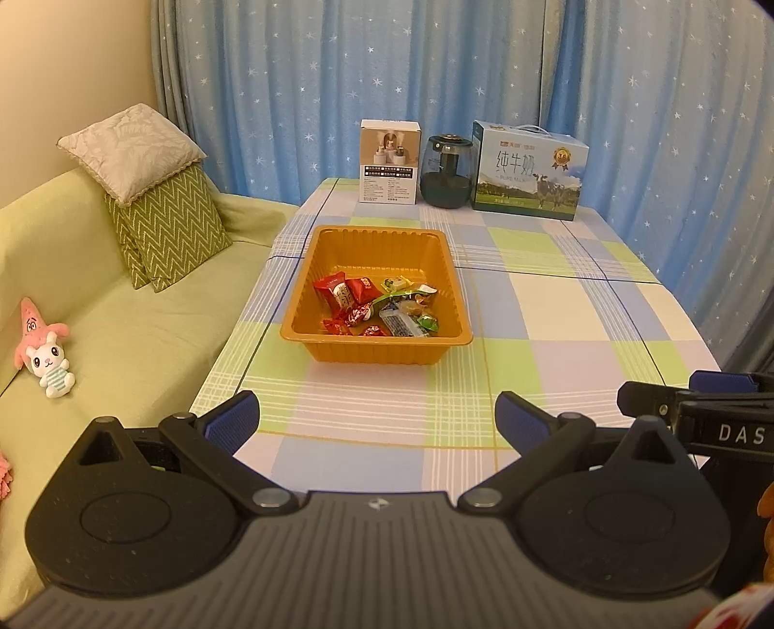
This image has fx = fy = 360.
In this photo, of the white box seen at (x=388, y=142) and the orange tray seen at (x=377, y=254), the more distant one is the white box.
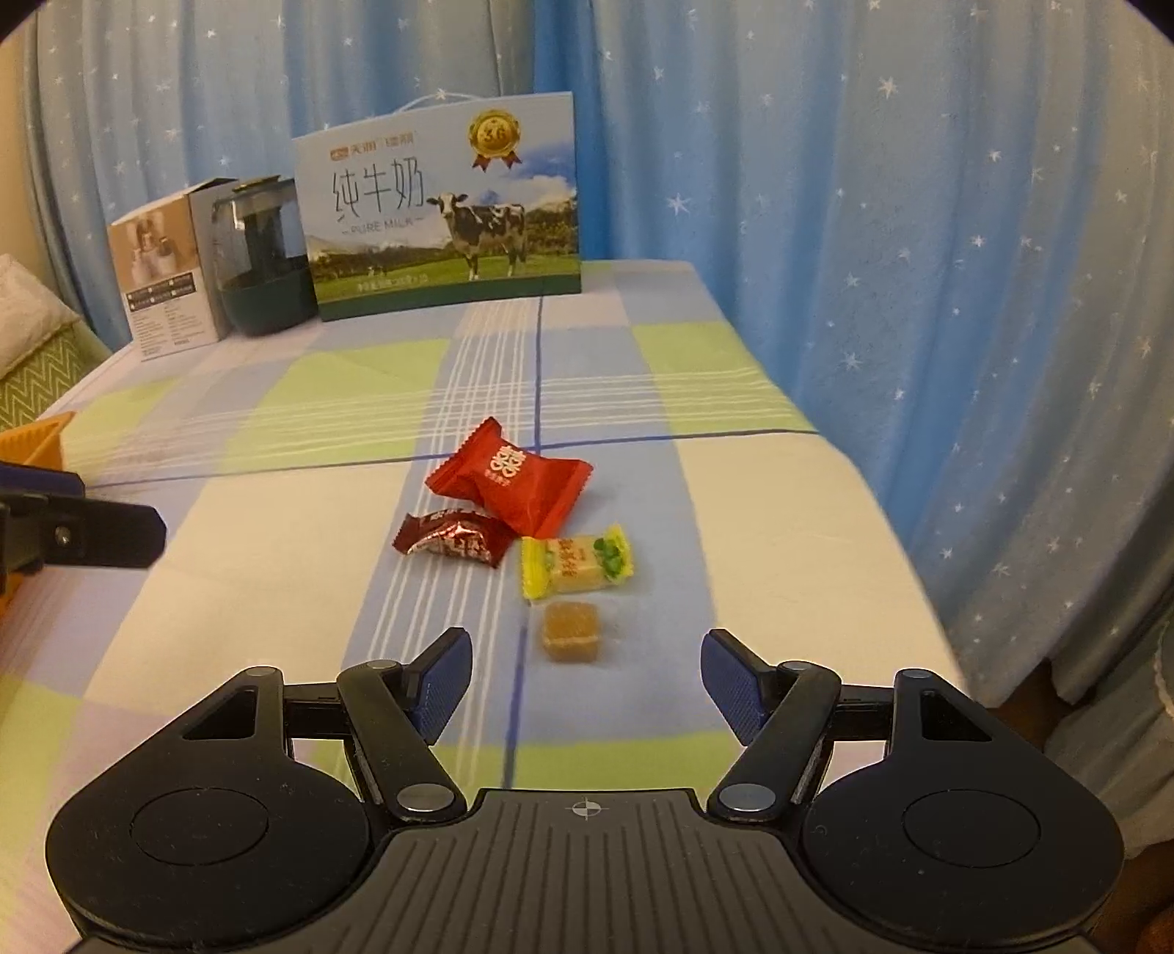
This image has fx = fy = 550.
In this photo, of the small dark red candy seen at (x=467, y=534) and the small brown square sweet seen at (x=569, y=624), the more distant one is the small dark red candy.
